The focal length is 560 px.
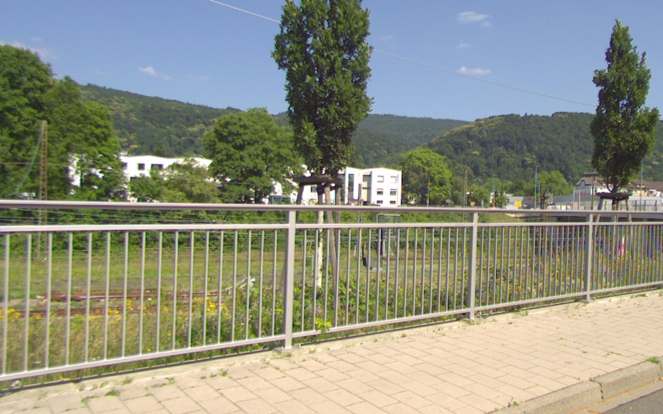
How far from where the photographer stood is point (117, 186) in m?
78.1

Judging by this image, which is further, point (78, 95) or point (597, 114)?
point (78, 95)

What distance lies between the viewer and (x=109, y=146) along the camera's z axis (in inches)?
3157

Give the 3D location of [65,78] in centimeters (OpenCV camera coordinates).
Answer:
(-3420, -1616, 7760)

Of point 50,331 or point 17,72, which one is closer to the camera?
point 50,331

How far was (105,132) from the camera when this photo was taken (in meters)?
79.3

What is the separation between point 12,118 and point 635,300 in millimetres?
80119

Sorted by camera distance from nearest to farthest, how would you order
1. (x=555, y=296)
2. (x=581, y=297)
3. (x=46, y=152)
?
(x=555, y=296)
(x=581, y=297)
(x=46, y=152)

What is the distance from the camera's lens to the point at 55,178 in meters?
76.3

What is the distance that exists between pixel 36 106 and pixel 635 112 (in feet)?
274

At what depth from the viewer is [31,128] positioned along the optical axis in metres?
77.0

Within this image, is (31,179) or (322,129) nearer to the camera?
(322,129)

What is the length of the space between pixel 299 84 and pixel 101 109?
78411 millimetres

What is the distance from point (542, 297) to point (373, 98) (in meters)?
3.45

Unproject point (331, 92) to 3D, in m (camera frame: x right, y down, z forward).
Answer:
(0.03, -1.46, 7.50)

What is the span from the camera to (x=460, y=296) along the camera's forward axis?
749 centimetres

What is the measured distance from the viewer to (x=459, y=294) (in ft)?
25.2

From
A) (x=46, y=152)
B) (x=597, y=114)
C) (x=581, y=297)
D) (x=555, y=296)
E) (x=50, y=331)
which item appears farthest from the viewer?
(x=46, y=152)

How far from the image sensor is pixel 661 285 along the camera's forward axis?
9.13 meters

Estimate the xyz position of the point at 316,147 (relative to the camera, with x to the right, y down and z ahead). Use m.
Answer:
(-0.17, -0.73, 7.26)

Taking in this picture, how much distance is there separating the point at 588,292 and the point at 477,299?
1.83 meters

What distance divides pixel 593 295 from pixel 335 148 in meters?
4.57

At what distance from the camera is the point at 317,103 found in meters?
7.51
